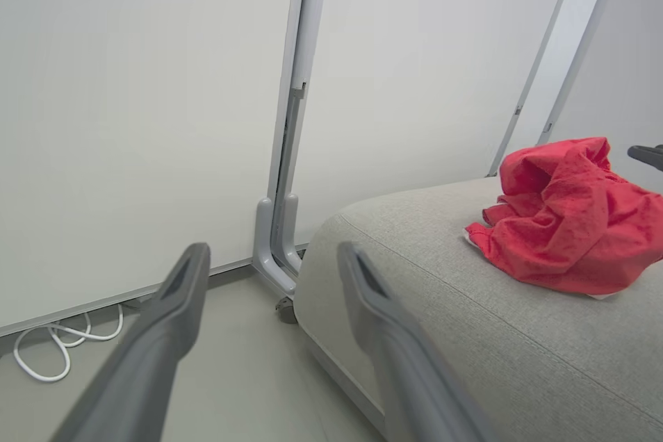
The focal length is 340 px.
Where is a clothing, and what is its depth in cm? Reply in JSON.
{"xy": [569, 218], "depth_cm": 33.4}
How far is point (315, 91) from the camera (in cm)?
75.0
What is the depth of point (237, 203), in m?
0.764
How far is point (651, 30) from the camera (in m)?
0.912
